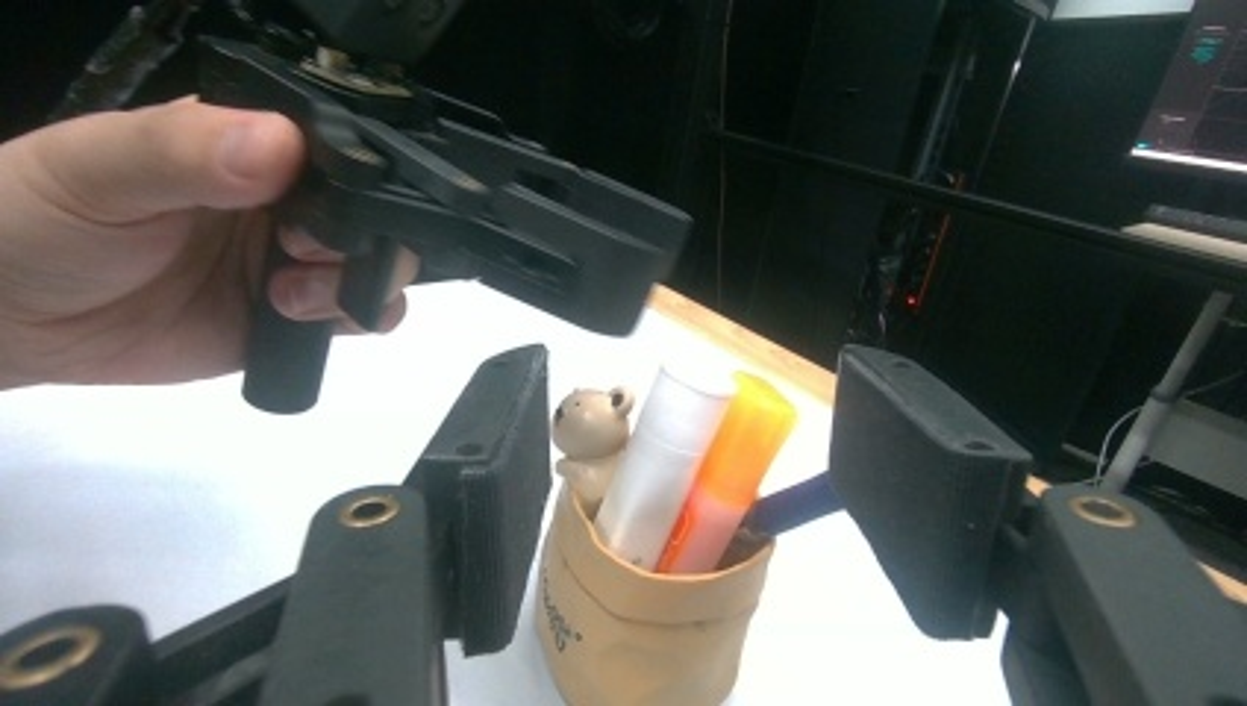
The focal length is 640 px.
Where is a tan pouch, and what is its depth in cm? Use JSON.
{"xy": [642, 630], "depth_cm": 18.8}
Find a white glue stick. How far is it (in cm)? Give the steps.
Location: (689, 395)
Endpoints: (628, 445), (695, 475)
Size in pixels = √((695 - 628)² + (475 - 445)²) = 73 px
True size ≈ 2.2 cm
Depth = focal length · true size / size in pixels = 640 · 2.2 / 73 = 19.3 cm
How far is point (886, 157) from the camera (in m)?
1.49
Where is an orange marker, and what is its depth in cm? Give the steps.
Location: (760, 419)
Endpoints: (700, 470), (754, 493)
Size in pixels = √((754 - 700)² + (493 - 470)²) = 59 px
True size ≈ 1.8 cm
Depth = focal length · true size / size in pixels = 640 · 1.8 / 59 = 19.5 cm
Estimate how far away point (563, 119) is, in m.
1.34
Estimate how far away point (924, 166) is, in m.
2.03
